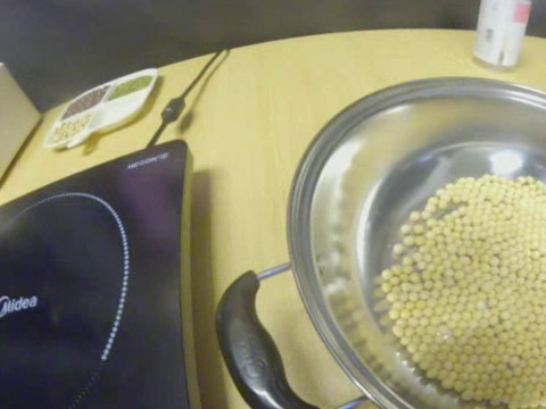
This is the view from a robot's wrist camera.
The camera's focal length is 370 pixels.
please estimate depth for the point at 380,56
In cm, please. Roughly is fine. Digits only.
44
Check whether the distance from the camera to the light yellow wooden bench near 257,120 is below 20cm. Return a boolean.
False
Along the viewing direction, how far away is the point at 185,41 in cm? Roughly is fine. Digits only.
51
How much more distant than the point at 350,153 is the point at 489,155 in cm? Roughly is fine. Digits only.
3
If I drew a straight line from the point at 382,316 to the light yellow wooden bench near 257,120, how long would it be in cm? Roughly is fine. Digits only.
26
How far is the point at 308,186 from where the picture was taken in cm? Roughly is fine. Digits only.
19
